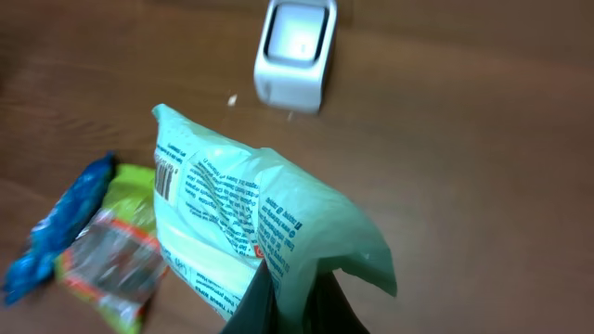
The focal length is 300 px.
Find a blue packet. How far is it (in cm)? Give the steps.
Location: (54, 232)
Edge pixels: (44, 218), (73, 239)
Size in the image = sqrt((73 - 44)^2 + (239 - 218)^2) = 36 px
Actual size: about 4.1 cm
Depth = focal length * actual size / size in the image = 300 * 4.1 / 36 = 34.2 cm
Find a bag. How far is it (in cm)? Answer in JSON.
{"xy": [318, 233], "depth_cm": 7.8}
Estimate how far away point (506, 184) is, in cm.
34.1
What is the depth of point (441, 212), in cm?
33.8
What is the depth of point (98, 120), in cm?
45.8
